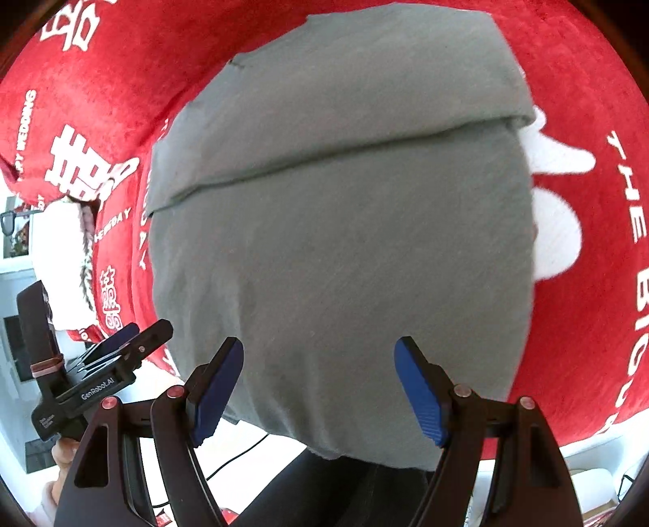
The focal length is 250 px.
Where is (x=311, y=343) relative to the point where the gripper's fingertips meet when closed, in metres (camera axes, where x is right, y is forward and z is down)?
(-0.005, 0.042, 0.011)

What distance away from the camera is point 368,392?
0.517 feet

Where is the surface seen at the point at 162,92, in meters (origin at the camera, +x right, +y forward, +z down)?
(-0.241, 0.250, -0.286)

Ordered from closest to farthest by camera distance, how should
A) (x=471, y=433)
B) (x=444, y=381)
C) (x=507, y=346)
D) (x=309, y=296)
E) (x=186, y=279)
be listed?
1. (x=471, y=433)
2. (x=444, y=381)
3. (x=507, y=346)
4. (x=309, y=296)
5. (x=186, y=279)

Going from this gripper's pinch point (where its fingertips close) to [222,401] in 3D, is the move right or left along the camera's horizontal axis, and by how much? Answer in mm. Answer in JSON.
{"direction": "left", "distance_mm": 38}

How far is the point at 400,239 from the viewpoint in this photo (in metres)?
0.140

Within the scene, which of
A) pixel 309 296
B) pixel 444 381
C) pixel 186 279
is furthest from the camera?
pixel 186 279

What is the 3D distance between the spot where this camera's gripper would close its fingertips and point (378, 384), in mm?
60

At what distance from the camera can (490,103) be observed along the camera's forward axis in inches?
3.76

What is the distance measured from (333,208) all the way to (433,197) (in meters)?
0.064

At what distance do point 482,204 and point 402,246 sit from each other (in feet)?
0.182

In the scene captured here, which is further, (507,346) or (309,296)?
(309,296)

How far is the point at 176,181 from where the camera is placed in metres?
0.249

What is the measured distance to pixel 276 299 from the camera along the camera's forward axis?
0.183 metres

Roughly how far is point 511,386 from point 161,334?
10.10 inches

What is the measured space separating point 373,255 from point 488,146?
0.333ft

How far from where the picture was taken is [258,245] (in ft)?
0.620

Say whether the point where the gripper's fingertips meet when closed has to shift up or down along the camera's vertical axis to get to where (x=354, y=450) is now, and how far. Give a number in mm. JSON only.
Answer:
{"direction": "down", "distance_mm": 118}

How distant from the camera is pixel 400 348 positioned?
0.340ft

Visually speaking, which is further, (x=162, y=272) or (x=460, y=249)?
(x=162, y=272)

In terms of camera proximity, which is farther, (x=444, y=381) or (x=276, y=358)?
(x=276, y=358)

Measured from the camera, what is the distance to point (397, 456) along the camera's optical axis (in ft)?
0.532

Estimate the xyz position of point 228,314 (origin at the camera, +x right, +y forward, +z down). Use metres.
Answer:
(-0.078, 0.209, 0.034)

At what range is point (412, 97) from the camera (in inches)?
4.83

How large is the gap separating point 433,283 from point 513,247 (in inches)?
2.12

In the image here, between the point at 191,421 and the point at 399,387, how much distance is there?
13.0 cm

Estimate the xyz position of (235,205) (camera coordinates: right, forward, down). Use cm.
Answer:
(-7.1, 20.1, -6.0)
